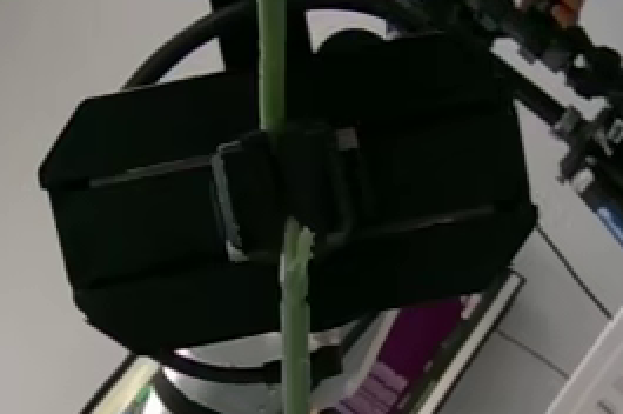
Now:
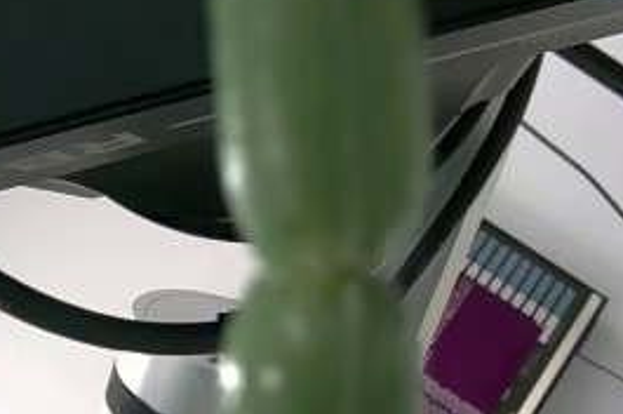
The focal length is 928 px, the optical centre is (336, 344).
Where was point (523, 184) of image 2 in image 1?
hidden
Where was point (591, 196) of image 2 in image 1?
hidden
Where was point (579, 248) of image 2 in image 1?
hidden
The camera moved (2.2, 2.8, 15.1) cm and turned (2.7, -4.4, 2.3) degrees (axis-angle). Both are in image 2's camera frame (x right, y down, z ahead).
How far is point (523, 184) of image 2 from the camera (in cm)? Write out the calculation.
In image 1: hidden, so can't triangulate
Depth by eye: about 217.9 cm
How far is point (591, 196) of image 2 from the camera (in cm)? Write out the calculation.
In image 1: hidden, so can't triangulate
Depth by eye: about 216.5 cm
